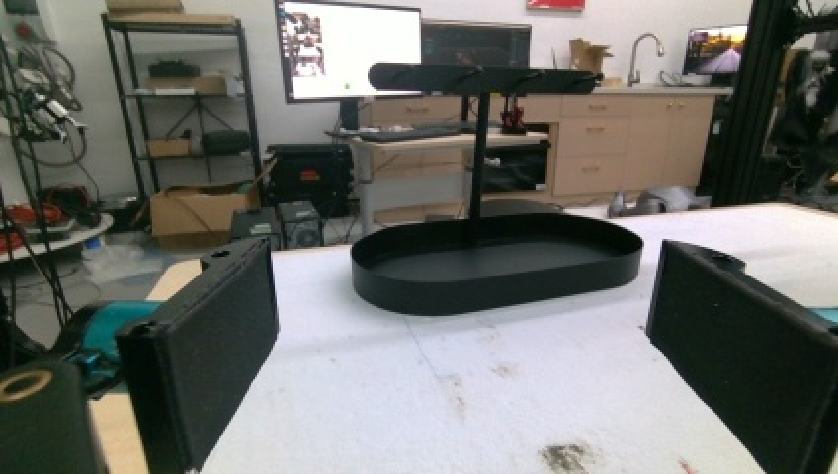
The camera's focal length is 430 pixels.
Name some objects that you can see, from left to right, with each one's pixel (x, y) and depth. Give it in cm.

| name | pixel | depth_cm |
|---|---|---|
| white desk | [78, 236] | 224.0 |
| black metal shelf | [117, 30] | 256.3 |
| cardboard box | [172, 147] | 274.4 |
| cardboard box | [182, 216] | 237.7 |
| cardboard box | [200, 83] | 273.6 |
| black storage box | [319, 174] | 277.9 |
| computer monitor | [329, 50] | 167.8 |
| white desk | [348, 384] | 26.9 |
| white desk | [374, 194] | 198.3 |
| black keyboard | [412, 133] | 177.0 |
| wooden drawer cabinet | [421, 109] | 271.4 |
| computer monitor | [443, 42] | 196.6 |
| wooden drawer cabinet | [572, 105] | 297.2 |
| cardboard box | [586, 56] | 322.1 |
| wooden drawer cabinet | [595, 174] | 317.2 |
| wooden drawer cabinet | [599, 135] | 308.4 |
| computer monitor | [714, 52] | 342.8 |

